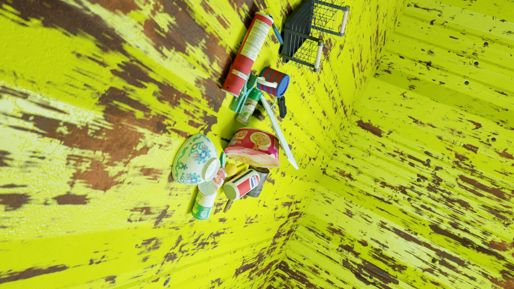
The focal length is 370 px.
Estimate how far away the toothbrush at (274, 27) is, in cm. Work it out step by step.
Opposite edges: (269, 13), (282, 44)
Physical size across the view: about 9.8 cm
Size in the image = sqrt((282 - 269)^2 + (44 - 13)^2) = 34 px
Distance from the camera = focal length * physical size / size in the image = 370 * 9.8 / 34 = 106.6 cm
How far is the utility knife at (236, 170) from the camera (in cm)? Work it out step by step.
Opposite edges: (226, 176), (248, 165)
Physical size across the view: about 8.7 cm
Size in the image = sqrt((248 - 226)^2 + (176 - 165)^2) = 25 px
Distance from the camera = focal length * physical size / size in the image = 370 * 8.7 / 25 = 128.8 cm
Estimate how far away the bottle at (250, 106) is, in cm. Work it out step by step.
Opposite edges: (258, 89), (240, 122)
Physical size across the view: about 11.2 cm
Size in the image = sqrt((258 - 240)^2 + (122 - 89)^2) = 38 px
Distance from the camera = focal length * physical size / size in the image = 370 * 11.2 / 38 = 109.1 cm
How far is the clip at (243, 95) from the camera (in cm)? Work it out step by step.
Opposite edges: (253, 74), (233, 111)
Physical size across the view: about 12.2 cm
Size in the image = sqrt((253 - 233)^2 + (111 - 74)^2) = 42 px
Distance from the camera = focal length * physical size / size in the image = 370 * 12.2 / 42 = 107.5 cm
